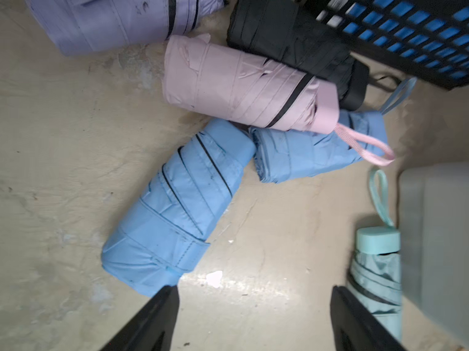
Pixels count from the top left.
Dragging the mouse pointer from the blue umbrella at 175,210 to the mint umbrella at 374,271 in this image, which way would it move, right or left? Right.
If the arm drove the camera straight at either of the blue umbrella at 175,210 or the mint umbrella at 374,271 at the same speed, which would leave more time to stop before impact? The mint umbrella.
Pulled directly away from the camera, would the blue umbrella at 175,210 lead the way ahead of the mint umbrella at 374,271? No.
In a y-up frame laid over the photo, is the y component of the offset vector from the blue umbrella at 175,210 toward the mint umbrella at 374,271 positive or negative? Negative.
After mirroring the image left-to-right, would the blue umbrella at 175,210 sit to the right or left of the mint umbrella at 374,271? Right.
